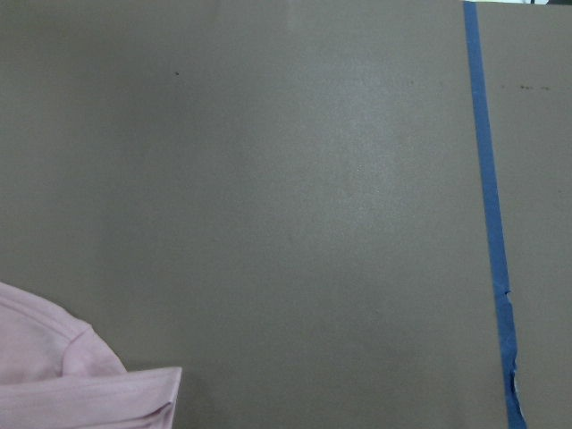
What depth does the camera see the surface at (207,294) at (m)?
0.246 m.
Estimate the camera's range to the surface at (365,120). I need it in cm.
28.6 cm.
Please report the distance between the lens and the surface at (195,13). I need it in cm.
31.4 cm.
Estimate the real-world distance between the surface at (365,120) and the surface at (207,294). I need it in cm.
15.7 cm.
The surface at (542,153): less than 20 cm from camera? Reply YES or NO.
NO.
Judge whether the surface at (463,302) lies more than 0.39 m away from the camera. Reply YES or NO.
NO.
